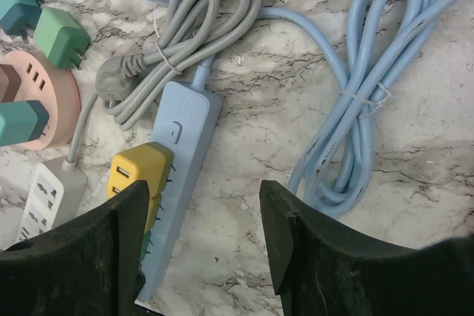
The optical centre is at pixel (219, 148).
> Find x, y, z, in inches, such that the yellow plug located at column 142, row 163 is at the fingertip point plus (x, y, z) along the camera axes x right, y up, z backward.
(-1.9, 0.3, -3.0)
